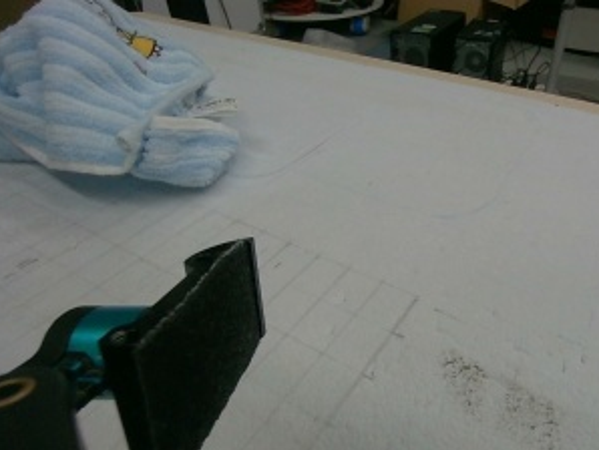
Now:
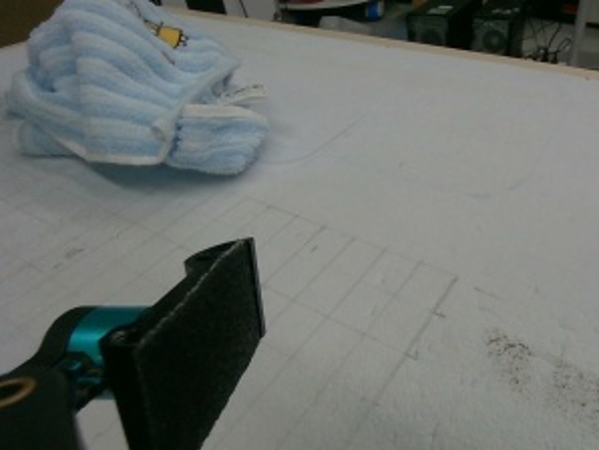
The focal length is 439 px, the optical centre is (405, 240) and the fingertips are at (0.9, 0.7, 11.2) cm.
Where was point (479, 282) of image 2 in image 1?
[439, 303]
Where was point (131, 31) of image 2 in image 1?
[102, 39]
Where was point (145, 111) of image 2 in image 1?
[112, 121]
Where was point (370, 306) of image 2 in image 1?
[330, 325]
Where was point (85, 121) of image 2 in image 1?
[48, 128]
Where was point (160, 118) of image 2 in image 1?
[126, 129]
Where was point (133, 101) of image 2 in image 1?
[100, 110]
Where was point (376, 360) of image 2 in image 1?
[333, 380]
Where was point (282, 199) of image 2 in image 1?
[249, 214]
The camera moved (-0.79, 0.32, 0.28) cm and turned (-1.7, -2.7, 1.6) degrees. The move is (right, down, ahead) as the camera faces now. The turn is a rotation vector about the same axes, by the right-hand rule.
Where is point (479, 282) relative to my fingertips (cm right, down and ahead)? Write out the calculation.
Match in image 1: (439, 303)
Lens distortion: small
With the camera's turn undone = (439, 303) rotated by (1.7, 2.7, -1.6) degrees = (461, 289)
Parallax in x = 461 - 479 = -18 px
Pixels from centre = 461 - 405 = 56 px
Depth = (focal length · move right - pixels from centre · move ahead) / parallax = (439 · (-0.79) - 56 · 0.28) / (-18) = (-346.81 - 15.68) / (-18) = -362.49 / (-18) = 20.1 cm
Right of the camera = (x - centre x) · depth / focal length = (479 - 405) · 20.1 / 439 = 3.4 cm
Down from the camera = (y - centre y) · depth / focal length = (282 - 240) · 20.1 / 439 = 1.9 cm
From the fingertips = (right, down, depth) - fingertips = (3.4, 1.9, 20.1) - (0.9, 0.7, 11.2) = (2.5, 1.2, 8.9) cm
Between the fingers? no
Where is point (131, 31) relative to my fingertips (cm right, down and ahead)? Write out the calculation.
Match in image 1: (102, 39)
Lens distortion: small
With the camera's turn undone = (102, 39) rotated by (1.7, 2.7, -1.6) degrees = (122, 38)
Parallax in x = 122 - 131 = -9 px, too small to triangulate
Depth ≈ 26.3 cm
Right of the camera ≈ -16.6 cm
Down from the camera ≈ -12.7 cm
From the fingertips = (right, down, depth) - fingertips = (-16.6, -12.7, 26.3) - (0.9, 0.7, 11.2) = (-17.5, -13.4, 15.1) cm
Between the fingers? no
